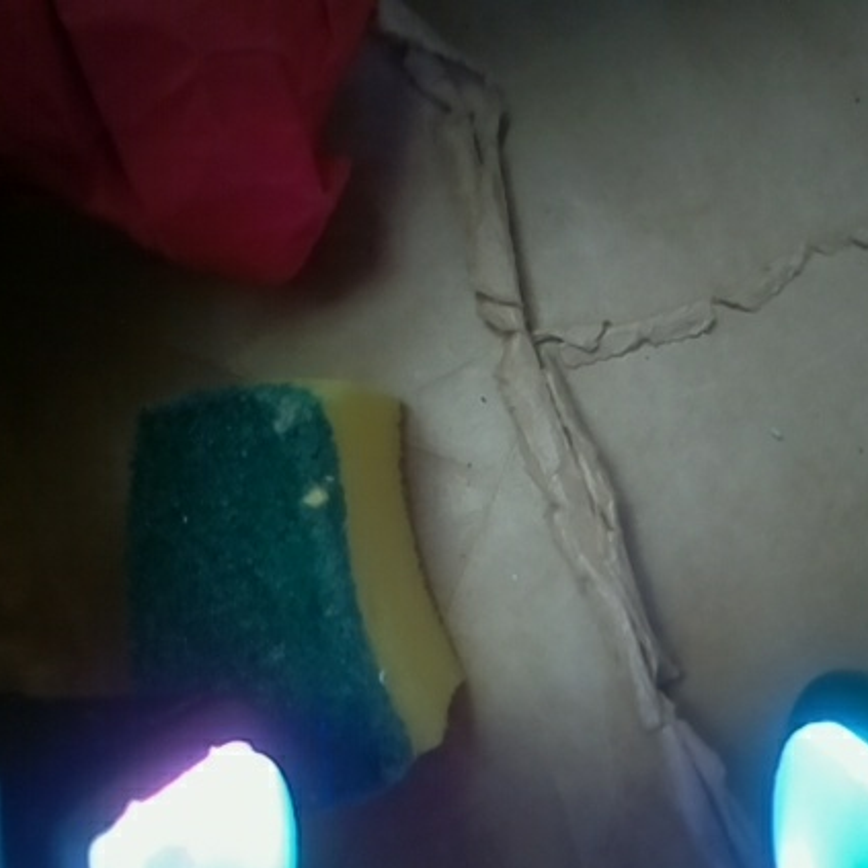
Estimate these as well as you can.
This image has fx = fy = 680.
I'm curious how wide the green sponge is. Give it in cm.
3.8 centimeters
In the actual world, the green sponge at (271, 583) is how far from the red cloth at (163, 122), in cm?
5.2 centimeters
